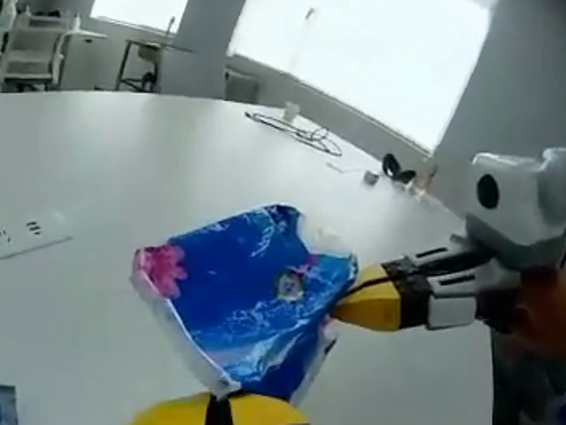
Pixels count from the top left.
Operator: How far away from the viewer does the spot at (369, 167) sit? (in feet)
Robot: 4.6 ft
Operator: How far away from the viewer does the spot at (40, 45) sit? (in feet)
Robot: 6.2 ft
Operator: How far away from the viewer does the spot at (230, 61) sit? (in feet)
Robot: 8.3 ft
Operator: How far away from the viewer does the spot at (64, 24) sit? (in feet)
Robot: 6.5 ft
